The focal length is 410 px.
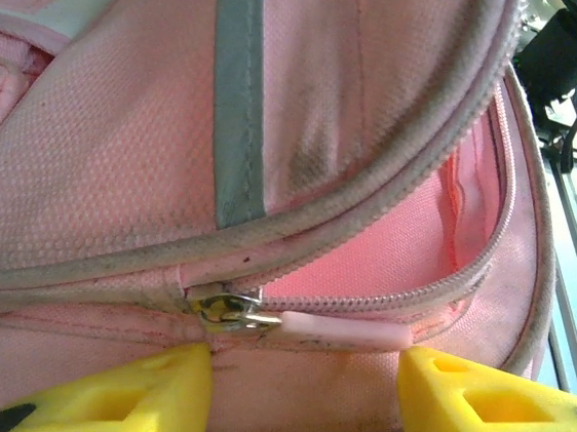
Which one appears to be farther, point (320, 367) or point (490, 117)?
point (490, 117)

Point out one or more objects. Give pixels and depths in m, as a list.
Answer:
- small silver metal slider (223, 309): 0.079 m

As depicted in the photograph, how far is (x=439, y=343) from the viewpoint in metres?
0.102

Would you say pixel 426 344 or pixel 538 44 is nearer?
pixel 426 344

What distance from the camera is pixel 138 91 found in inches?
5.46

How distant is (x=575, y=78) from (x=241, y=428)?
42.8cm

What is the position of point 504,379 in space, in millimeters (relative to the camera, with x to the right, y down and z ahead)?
(40, 30, 73)

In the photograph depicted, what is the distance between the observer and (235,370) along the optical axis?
9.4 cm

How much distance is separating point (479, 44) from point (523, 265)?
0.076 metres

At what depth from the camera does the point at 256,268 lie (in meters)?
0.076

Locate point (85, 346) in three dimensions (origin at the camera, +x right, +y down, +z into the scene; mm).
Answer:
(-45, 29, 91)

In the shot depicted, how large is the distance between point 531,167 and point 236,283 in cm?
10.8

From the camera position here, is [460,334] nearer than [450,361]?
No

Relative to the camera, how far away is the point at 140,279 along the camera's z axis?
0.079m

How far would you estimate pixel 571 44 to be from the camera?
348 millimetres

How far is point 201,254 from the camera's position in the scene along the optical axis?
2.99 inches

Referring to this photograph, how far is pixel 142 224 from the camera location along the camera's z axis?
0.268 feet
